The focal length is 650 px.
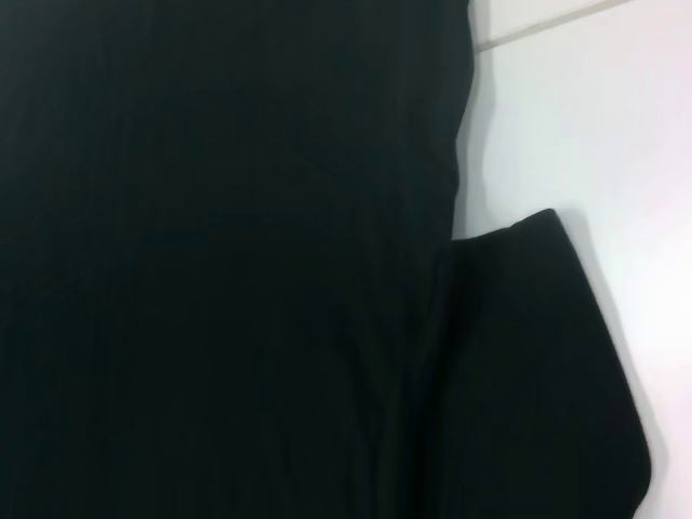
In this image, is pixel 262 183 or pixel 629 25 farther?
pixel 262 183

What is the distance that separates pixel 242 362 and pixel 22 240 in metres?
0.240

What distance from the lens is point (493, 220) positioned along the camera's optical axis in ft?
0.963

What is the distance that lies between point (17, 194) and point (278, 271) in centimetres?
27.6

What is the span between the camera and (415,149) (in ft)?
1.085

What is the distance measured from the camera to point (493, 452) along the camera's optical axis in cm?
24.9

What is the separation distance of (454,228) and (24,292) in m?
0.298

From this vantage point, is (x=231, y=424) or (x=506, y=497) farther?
(x=231, y=424)

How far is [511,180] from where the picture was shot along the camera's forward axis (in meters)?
0.298

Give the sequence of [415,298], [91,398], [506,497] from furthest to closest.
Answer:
[91,398]
[415,298]
[506,497]

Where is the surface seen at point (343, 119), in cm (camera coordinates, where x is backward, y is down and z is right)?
(-36.4, -7.9, -0.5)

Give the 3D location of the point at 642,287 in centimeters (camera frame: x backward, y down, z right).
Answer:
(-24.9, 1.0, 10.9)

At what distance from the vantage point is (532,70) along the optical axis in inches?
12.58

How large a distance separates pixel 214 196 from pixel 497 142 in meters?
0.171

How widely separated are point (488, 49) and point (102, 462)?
0.954 feet

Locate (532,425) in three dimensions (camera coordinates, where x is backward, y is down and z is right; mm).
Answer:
(-247, 62, 67)

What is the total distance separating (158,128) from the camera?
0.449m

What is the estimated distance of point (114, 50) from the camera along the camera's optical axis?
0.526 meters

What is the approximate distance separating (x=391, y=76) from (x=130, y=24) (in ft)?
0.915

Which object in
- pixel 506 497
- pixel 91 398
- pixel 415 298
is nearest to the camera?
pixel 506 497

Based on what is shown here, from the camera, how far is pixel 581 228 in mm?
272

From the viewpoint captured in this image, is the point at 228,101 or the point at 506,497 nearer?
the point at 506,497

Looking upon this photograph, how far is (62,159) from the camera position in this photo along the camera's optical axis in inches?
19.33
